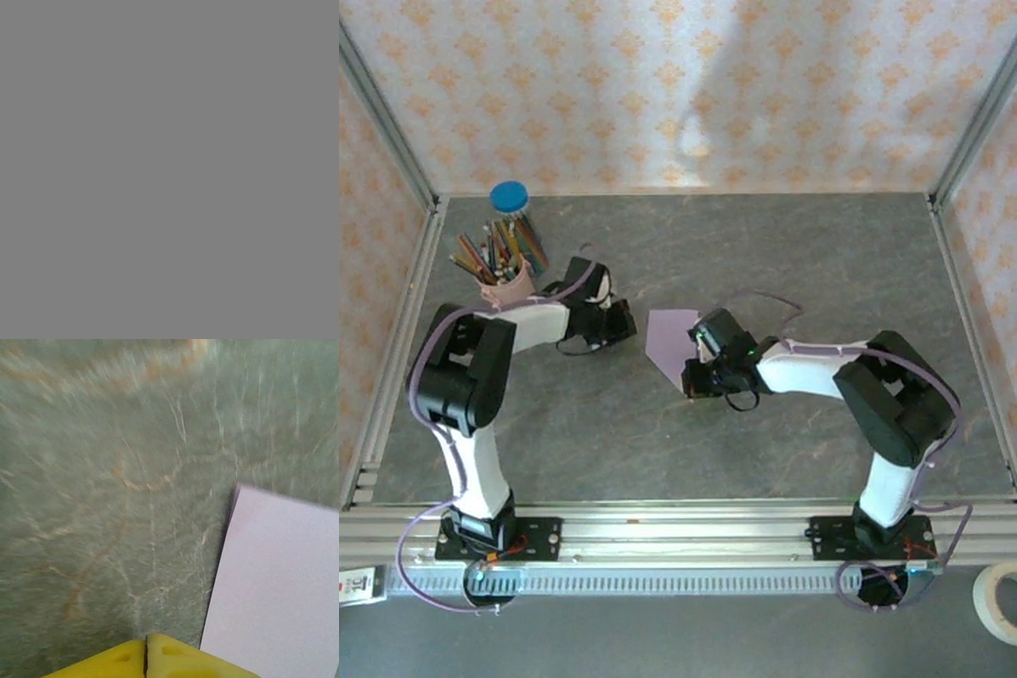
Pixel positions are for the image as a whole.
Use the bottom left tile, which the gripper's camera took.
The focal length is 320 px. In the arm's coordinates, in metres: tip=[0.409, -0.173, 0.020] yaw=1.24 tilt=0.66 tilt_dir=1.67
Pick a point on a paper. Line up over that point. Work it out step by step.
Paper: pixel (288, 598)
Going straight down, the gripper lands at: (139, 642)
Gap right in the picture ≈ 0.075 m
Gap up in the picture ≈ -0.004 m
Picture right, in the arm's axes = (cos(yaw), sin(yaw)) = (cos(1.24), sin(1.24)) = (0.325, 0.946)
Picture up, in the arm's axes = (-sin(yaw), cos(yaw)) = (-0.946, 0.325)
Move = gap right × picture right + gap up × picture up = 0.075 × (0.325, 0.946) + (-0.004) × (-0.946, 0.325) = (0.028, 0.070) m
New position = tip + move = (0.409, -0.173) + (0.028, 0.070) = (0.437, -0.103) m
Length of the move = √(0.028² + 0.070²) = 0.075 m
Lined up before the move (within 0.02 m)? 0.075 ≥ 0.02, so no
